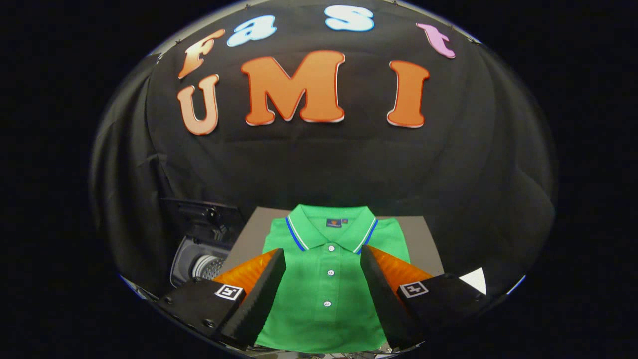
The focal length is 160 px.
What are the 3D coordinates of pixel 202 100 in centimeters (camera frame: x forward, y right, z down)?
(53.1, -62.7, -47.8)

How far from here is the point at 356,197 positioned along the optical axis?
80.0cm

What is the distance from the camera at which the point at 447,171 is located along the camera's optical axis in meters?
0.673

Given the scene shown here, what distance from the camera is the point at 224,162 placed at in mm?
735

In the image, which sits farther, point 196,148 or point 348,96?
point 196,148

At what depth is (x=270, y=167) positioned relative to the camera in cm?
73.9

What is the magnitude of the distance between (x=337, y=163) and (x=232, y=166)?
545mm

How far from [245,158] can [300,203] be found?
0.392m

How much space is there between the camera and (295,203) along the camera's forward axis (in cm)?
85.0

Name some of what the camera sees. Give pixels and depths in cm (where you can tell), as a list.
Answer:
- perforated metal drum (207,267)
- grey board (423,239): 34.6 cm
- collar (330,225)
- shirt (326,294)

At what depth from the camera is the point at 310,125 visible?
617 mm

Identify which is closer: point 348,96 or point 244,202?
point 348,96

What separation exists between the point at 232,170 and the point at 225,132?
0.239 meters

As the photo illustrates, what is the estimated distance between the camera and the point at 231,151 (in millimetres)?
699

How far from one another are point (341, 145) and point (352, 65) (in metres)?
0.403

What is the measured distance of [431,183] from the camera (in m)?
0.722

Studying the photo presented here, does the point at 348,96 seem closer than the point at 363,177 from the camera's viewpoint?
Yes

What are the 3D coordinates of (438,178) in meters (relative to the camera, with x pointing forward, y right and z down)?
(0.701, 0.620, -0.018)
